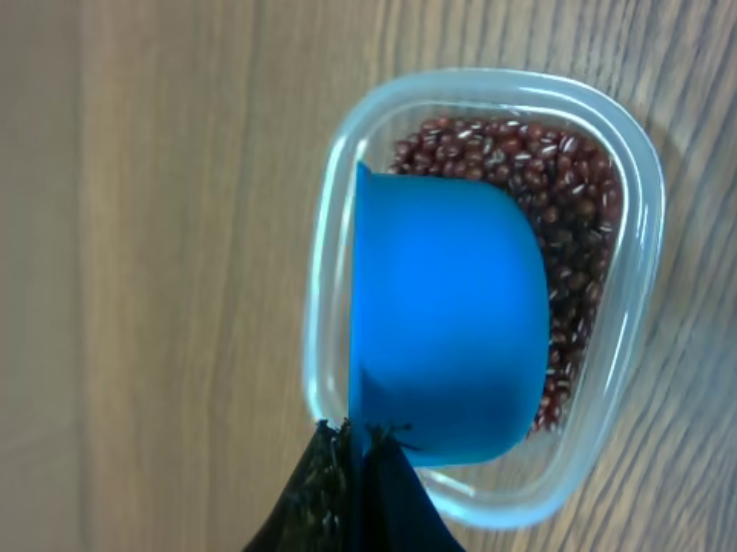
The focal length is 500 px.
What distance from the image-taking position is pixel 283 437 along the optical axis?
0.33 meters

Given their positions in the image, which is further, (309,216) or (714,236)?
(309,216)

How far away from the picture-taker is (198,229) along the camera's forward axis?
338 millimetres

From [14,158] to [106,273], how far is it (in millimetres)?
103

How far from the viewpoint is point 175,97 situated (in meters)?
0.33

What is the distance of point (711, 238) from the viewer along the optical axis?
0.20 metres

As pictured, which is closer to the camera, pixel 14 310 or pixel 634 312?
pixel 634 312

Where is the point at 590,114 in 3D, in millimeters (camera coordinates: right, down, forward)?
(69, -50, 153)

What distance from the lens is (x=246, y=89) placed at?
299mm

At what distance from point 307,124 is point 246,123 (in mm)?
46

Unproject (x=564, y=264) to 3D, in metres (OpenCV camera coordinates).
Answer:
(0.071, -0.004, 0.181)

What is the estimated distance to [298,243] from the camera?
0.30m

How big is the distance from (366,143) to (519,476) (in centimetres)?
14.3

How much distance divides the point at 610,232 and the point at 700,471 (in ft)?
0.41

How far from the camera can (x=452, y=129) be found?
197mm

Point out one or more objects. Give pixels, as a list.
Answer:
- clear tub (642,262)
- blue scoop (441,321)

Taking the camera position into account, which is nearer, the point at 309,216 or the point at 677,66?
the point at 677,66

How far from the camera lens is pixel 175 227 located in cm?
34.8
